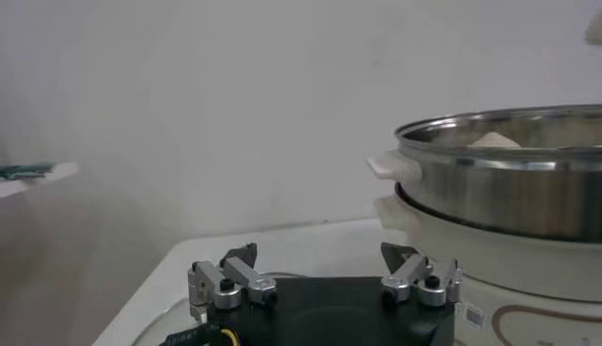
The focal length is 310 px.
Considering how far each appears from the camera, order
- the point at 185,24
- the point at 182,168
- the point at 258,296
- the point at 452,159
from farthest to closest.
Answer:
the point at 182,168, the point at 185,24, the point at 452,159, the point at 258,296

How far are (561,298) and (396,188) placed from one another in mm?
187

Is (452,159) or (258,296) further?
(452,159)

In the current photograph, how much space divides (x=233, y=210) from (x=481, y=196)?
1.679 feet

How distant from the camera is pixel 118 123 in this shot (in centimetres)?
61.9

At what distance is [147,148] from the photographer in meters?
0.63

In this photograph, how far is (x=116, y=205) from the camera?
26.17 inches

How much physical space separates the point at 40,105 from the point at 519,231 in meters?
0.81

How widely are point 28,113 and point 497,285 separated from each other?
0.83 m

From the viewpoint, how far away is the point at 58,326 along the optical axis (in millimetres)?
740

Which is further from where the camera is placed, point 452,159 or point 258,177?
point 258,177

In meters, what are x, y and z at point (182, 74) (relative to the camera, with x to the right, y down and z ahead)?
(-0.237, -0.197, 0.598)

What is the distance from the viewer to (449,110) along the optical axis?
24.64 inches

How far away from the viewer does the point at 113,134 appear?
24.63 inches

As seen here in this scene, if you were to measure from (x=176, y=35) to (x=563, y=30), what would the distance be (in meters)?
0.74

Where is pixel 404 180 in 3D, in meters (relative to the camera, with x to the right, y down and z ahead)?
(0.107, 0.004, 0.328)

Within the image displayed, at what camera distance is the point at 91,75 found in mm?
595

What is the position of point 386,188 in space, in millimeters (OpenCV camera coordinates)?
(176, 27, 664)

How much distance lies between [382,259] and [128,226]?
0.54 meters

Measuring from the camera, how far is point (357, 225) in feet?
2.13

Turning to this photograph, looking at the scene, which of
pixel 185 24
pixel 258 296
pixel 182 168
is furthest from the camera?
pixel 182 168

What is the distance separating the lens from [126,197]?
66.1cm
